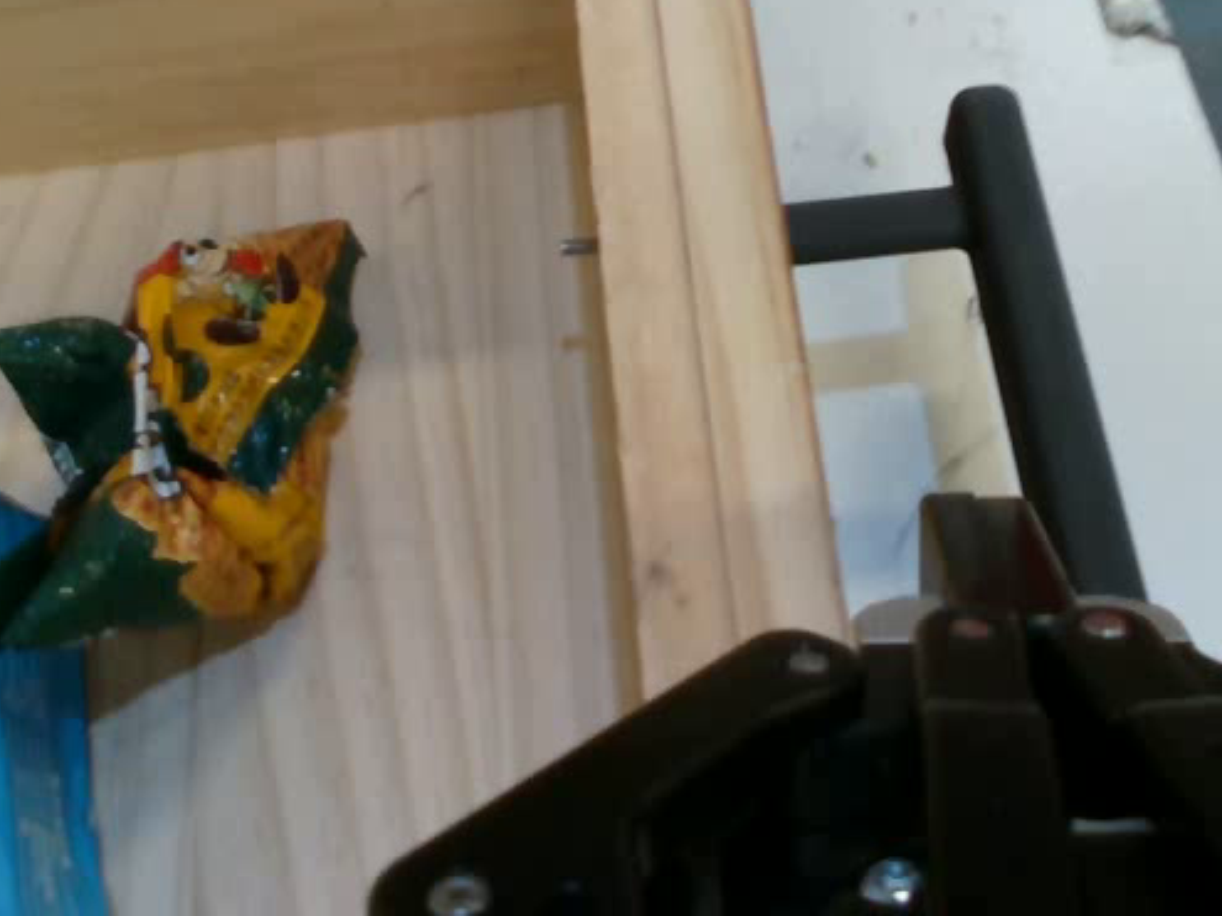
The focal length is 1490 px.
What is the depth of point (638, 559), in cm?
21.5
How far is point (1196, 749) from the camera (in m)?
0.111
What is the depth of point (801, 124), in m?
0.370
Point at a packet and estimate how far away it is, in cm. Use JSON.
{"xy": [181, 425], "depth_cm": 28.2}
